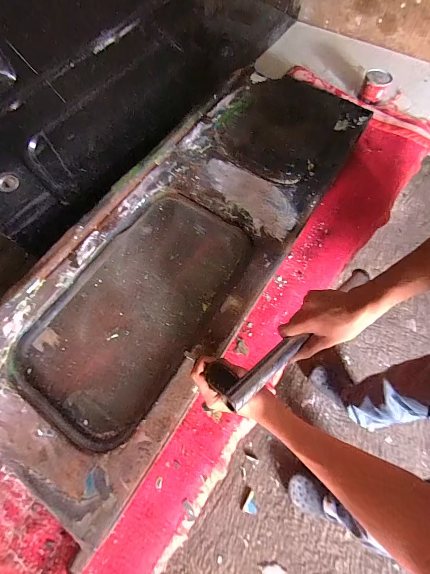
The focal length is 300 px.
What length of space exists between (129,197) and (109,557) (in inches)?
23.49

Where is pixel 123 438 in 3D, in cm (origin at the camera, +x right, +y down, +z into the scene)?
(-14.1, 22.0, 51.6)

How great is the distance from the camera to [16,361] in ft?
1.818

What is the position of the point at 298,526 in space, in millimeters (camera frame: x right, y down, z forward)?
(262, 721, 1101)

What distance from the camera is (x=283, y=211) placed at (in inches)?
24.30

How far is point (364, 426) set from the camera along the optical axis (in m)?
1.123

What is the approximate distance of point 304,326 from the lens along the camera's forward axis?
442 mm

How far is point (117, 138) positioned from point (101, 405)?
0.521 meters

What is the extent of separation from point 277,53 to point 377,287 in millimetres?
845

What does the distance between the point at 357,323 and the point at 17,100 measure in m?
0.603

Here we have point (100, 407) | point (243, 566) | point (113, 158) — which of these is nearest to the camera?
point (100, 407)

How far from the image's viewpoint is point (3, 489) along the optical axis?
0.556 metres

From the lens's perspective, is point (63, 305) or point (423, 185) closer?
point (63, 305)

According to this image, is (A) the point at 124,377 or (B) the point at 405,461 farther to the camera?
(B) the point at 405,461

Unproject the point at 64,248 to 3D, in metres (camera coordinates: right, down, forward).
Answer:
(-0.297, -0.086, 0.591)

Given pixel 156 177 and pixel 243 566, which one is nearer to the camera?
pixel 156 177

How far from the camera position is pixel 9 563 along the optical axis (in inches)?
20.81

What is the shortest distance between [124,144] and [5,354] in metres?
0.474

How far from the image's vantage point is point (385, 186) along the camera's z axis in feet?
2.293

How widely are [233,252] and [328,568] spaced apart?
104.9cm

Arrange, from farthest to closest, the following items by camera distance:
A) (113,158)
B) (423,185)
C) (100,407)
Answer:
(423,185) → (113,158) → (100,407)

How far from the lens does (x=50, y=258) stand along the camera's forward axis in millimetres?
583

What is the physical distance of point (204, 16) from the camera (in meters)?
0.648
